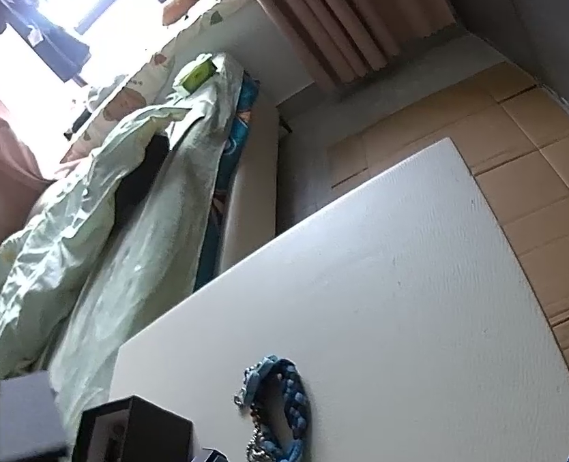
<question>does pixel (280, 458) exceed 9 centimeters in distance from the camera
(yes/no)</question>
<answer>yes</answer>
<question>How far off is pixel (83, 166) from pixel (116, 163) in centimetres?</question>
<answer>58</answer>
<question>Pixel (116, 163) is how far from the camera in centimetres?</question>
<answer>86</answer>
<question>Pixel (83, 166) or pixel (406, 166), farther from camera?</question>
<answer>pixel (83, 166)</answer>
